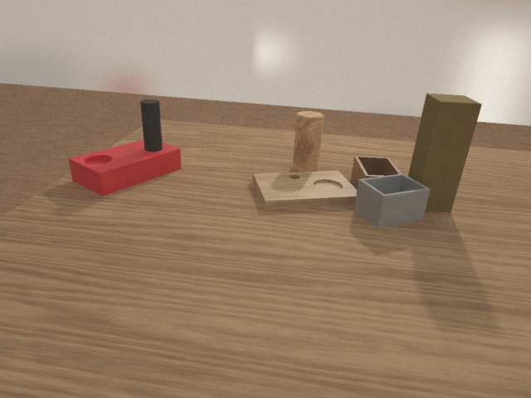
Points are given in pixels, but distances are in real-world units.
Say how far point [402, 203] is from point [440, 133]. Roughly 95 mm
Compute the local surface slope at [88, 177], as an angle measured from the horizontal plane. Roughly 90°
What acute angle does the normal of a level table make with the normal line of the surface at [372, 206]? Roughly 90°
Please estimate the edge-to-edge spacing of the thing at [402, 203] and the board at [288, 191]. Roughly 8 mm
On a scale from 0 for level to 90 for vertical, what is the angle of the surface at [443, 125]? Roughly 90°
